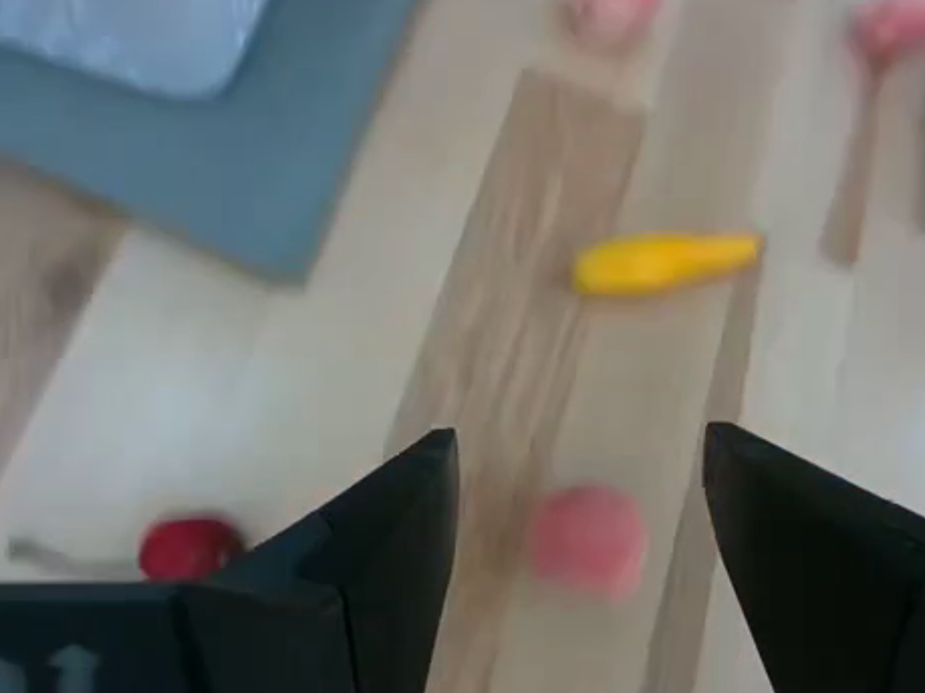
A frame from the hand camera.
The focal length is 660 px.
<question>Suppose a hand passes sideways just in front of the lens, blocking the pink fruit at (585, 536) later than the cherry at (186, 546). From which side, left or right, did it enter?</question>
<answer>Left</answer>
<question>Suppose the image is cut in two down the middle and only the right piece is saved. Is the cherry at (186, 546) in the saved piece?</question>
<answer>No</answer>
